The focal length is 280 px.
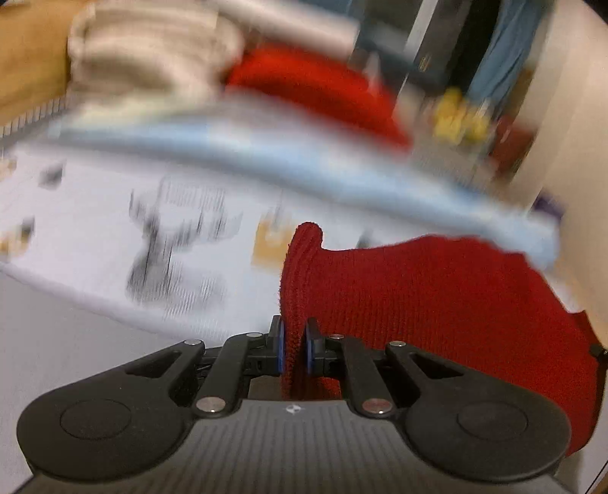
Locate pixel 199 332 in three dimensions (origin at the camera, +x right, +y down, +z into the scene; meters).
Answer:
(-0.108, 0.087, 0.293)

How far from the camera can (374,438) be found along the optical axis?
49 millimetres

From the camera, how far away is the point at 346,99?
686 millimetres

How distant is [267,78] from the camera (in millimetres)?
650

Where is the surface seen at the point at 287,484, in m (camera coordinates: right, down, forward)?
(-0.002, 0.041, 0.038)

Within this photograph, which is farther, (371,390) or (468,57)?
(468,57)

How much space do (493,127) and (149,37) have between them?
1.984 m

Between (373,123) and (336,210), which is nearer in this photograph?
(336,210)

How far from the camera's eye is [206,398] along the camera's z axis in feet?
0.205

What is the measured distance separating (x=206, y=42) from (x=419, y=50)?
6.251 feet

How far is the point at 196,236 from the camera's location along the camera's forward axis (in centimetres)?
40.7

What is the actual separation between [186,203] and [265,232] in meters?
0.148

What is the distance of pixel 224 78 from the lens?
2.307ft

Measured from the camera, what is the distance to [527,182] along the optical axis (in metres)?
1.287

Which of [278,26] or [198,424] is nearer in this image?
[198,424]

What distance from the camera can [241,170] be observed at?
23.80 inches

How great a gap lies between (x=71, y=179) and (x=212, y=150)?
328 mm
